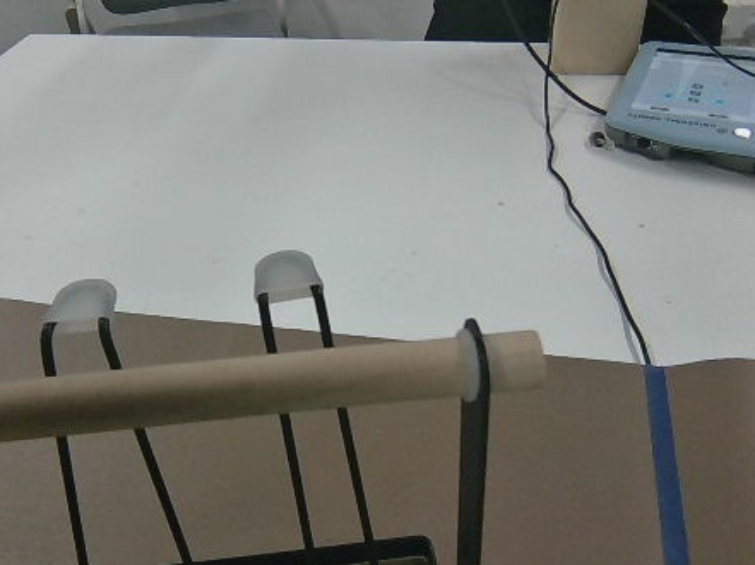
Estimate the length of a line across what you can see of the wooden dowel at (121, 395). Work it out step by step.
Physical size ≈ 1.3 cm
Opposite edges: (119, 371), (125, 429)
Size in the image = √((125 - 119)² + (429 - 371)²) = 58 px
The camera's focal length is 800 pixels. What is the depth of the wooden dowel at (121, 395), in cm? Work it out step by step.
Distance from the camera = focal length · physical size / size in the image = 800 · 1.3 / 58 = 17.9 cm
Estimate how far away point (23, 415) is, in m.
0.179
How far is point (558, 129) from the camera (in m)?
0.837
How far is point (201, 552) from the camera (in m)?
0.351
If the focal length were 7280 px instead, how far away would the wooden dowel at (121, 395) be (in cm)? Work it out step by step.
Distance from the camera = focal length · physical size / size in the image = 7280 · 1.3 / 58 = 163.2 cm
